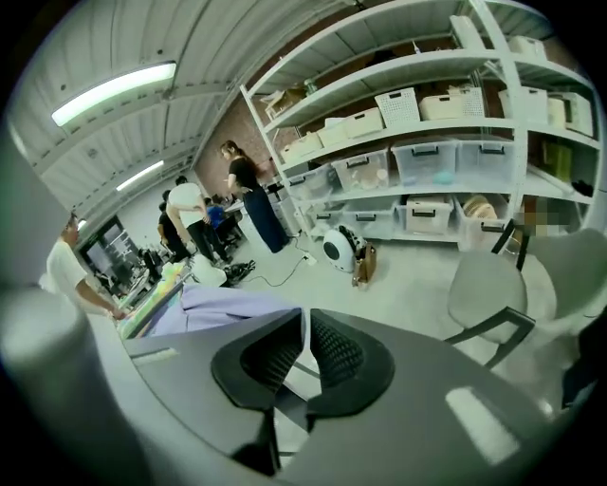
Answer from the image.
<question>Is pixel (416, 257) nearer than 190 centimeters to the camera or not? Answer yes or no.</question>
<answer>Yes.</answer>
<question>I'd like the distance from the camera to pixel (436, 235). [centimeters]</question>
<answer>Close to 91.3 centimeters.</answer>
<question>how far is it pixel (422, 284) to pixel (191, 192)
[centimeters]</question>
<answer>Around 296.9 centimeters, point to point.</answer>
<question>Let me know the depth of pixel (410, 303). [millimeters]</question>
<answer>Looks like 804 millimeters.</answer>
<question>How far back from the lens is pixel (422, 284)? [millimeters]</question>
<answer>Approximately 861 millimeters.</answer>
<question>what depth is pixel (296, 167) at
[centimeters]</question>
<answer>Maybe 112.1 centimeters.</answer>
